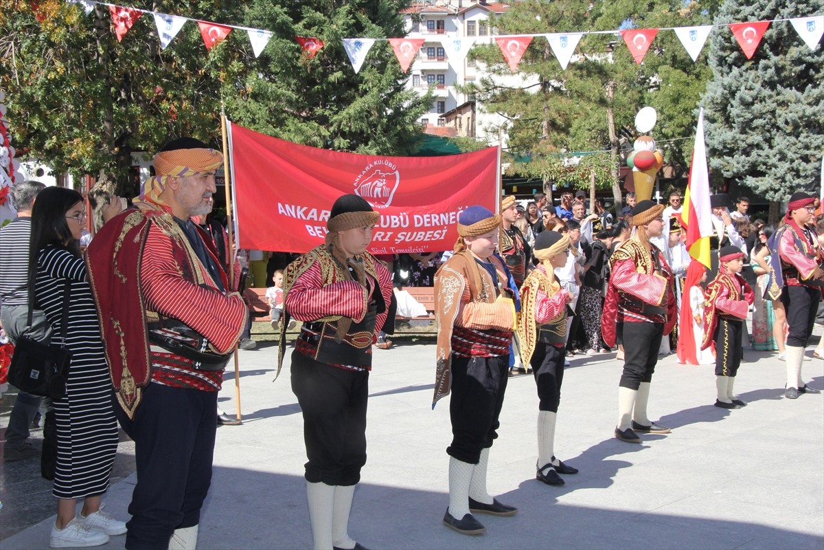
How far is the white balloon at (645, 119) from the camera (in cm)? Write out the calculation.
Edges: (645, 106), (645, 133)
Real size ≈ 30.7 cm
Size in the image = 133 - 106 = 27 px
Focal length ≈ 790 px
Depth = focal length * real size / size in the image = 790 * 30.7 / 27 = 898.3 cm
